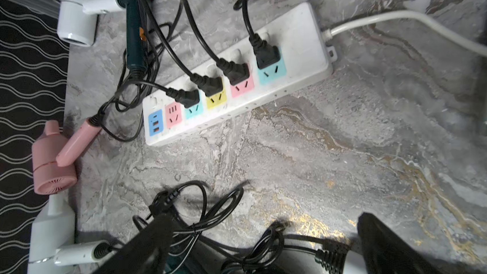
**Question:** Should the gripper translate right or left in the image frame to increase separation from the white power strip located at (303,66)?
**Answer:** left

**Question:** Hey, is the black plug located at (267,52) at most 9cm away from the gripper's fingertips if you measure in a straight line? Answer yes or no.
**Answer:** no

